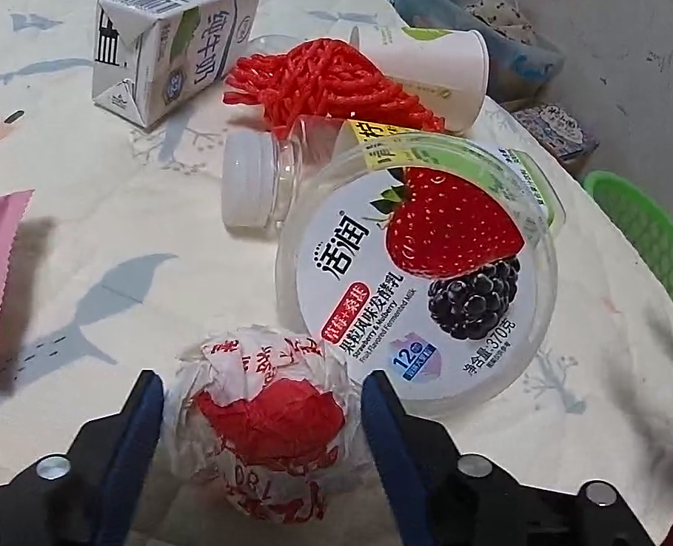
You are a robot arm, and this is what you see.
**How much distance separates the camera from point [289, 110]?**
20.0 cm

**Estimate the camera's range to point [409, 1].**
104.4 cm

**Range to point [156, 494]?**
11.7 cm

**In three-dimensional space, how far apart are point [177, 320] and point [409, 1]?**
117.8 cm

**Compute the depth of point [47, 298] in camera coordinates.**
14.1 cm

